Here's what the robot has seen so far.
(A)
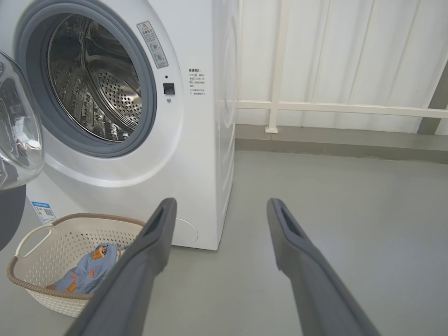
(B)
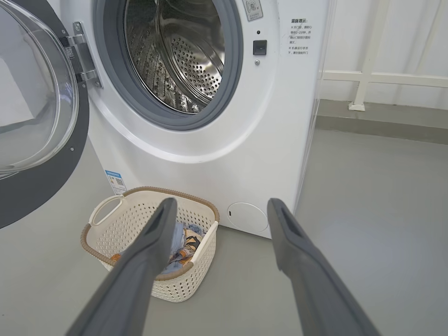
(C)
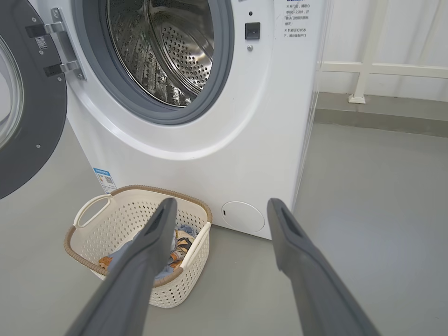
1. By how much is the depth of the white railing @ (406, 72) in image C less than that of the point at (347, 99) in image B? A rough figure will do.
201 millimeters.
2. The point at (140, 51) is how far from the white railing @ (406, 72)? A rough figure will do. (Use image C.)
981 millimeters.
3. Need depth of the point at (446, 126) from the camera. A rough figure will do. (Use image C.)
886 millimeters.
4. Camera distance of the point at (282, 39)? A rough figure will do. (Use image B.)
319 millimeters.
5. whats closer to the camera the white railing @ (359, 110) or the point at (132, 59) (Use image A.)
The point at (132, 59).
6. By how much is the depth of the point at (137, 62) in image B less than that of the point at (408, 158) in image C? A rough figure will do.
277 millimeters.
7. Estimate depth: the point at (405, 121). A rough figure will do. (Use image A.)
1216 millimeters.
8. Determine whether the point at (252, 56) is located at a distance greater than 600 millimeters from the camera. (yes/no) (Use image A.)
Yes.
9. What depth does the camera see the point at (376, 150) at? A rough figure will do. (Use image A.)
1125 millimeters.
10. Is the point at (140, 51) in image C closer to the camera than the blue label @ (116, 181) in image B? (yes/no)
Yes.
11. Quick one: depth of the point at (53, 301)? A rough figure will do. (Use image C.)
464 millimeters.
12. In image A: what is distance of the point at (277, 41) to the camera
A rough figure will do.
1067 millimeters.
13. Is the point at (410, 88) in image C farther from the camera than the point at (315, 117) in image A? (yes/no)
No.
